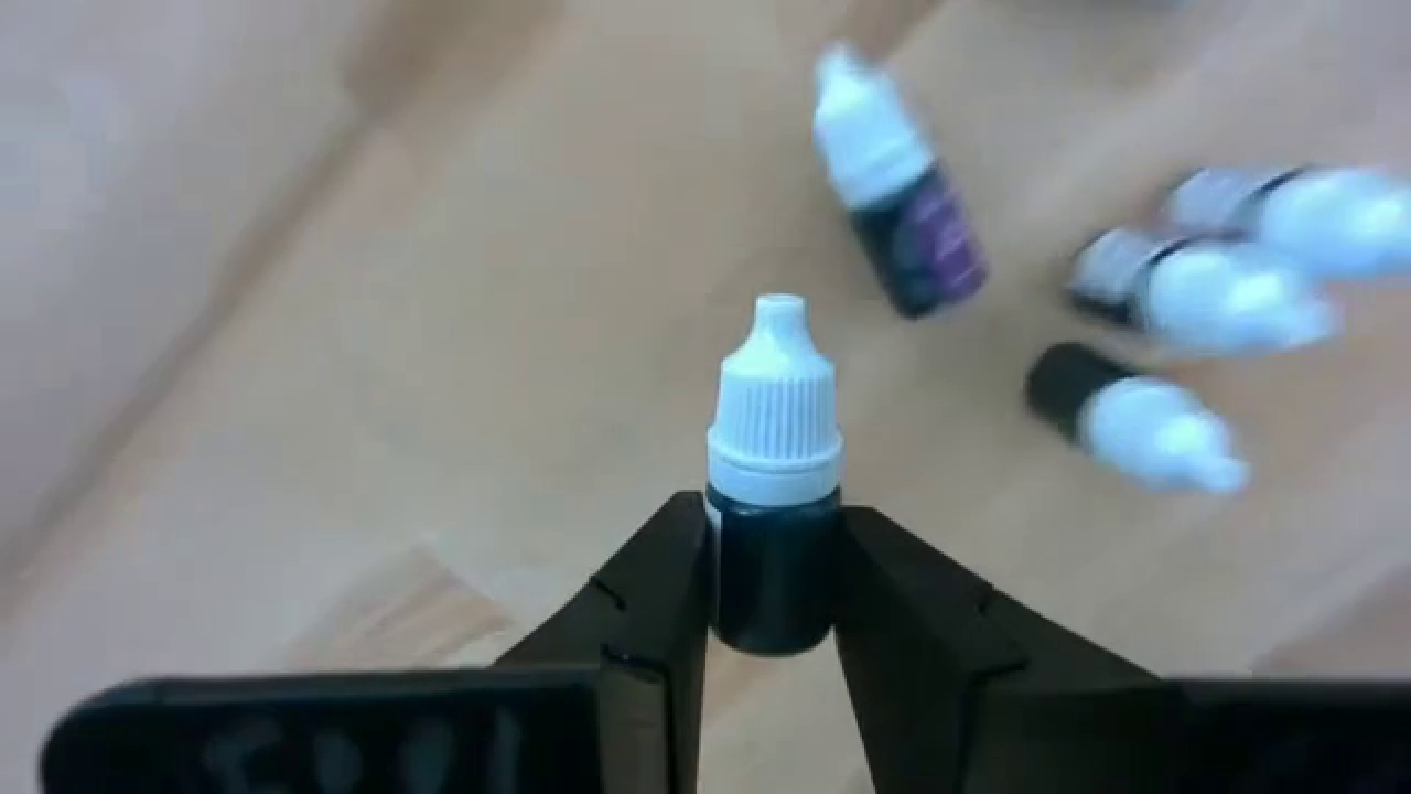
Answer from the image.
Edge to edge, the dark bottle located at (913, 230) spans 1.7 centimetres.
At its longest, the dark bottle located at (913, 230) measures roughly 4.8 centimetres.
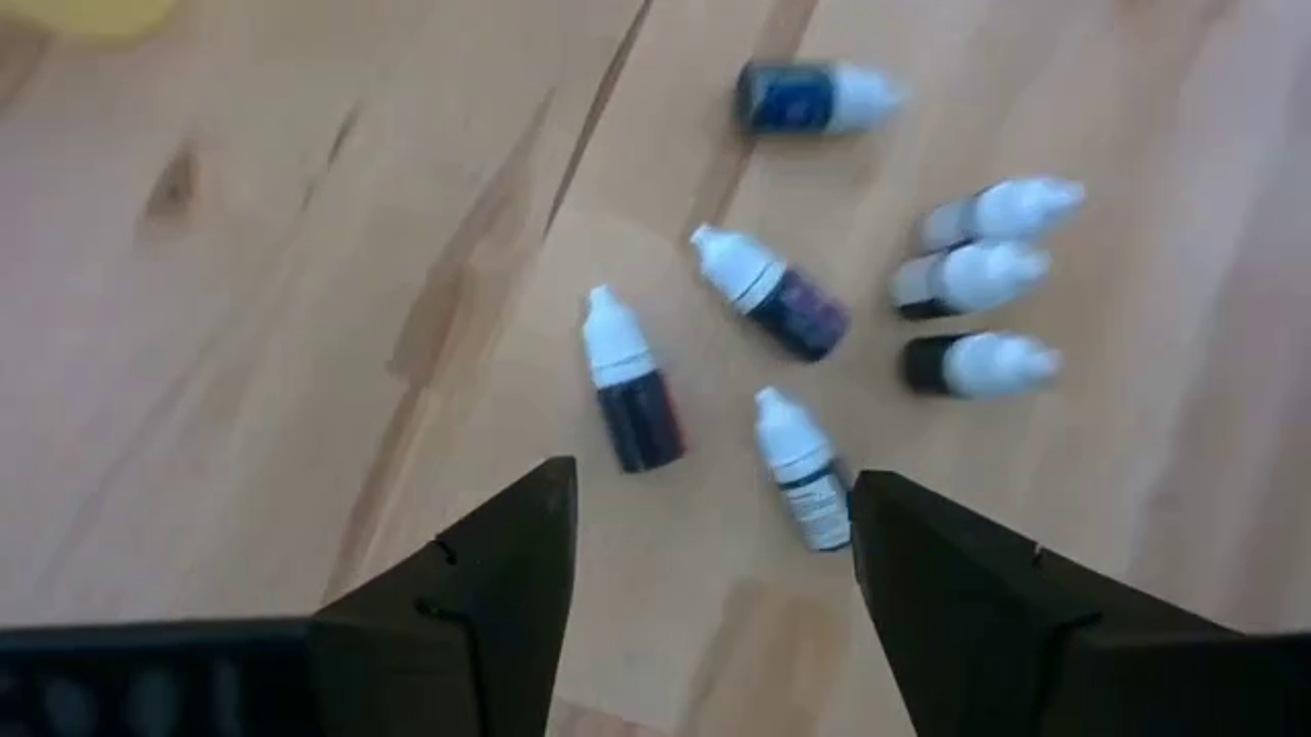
Edge to edge, the small food coloring bottle located at (640, 412) spans 1.6 centimetres.
At its longest, the small white-capped bottle located at (808, 471) measures roughly 4.9 centimetres.
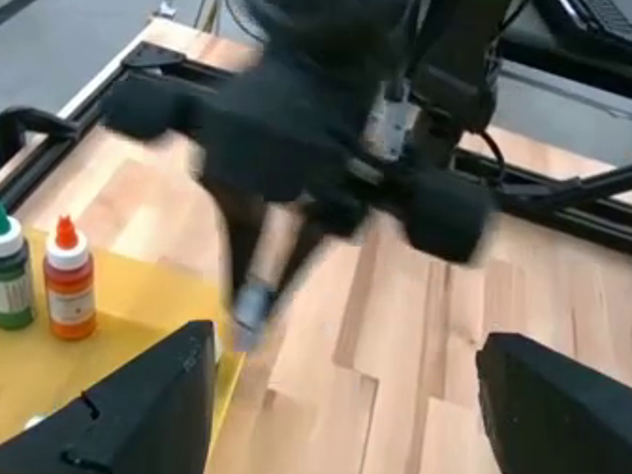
Edge to edge, the orange bottle located at (70, 258) spans 3.2 centimetres.
